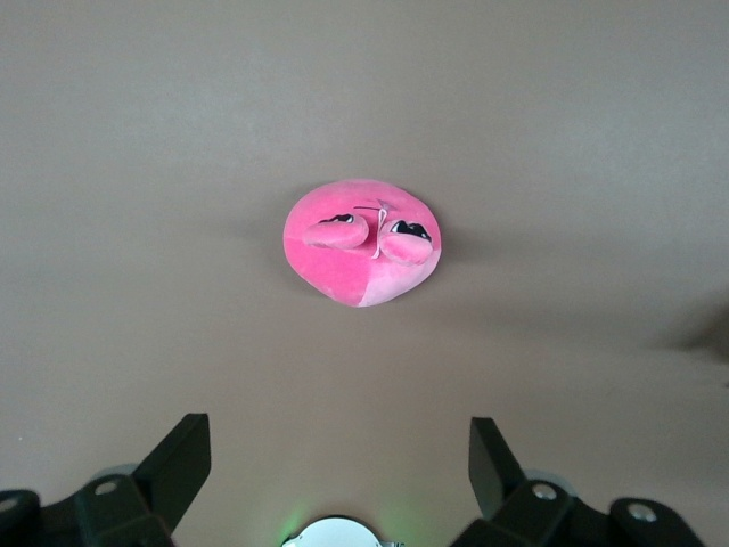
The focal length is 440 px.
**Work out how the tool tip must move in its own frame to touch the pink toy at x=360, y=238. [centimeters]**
Right by 0.3 centimeters, up by 7.7 centimeters, forward by 25.9 centimeters

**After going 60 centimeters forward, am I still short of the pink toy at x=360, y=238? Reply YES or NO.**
NO

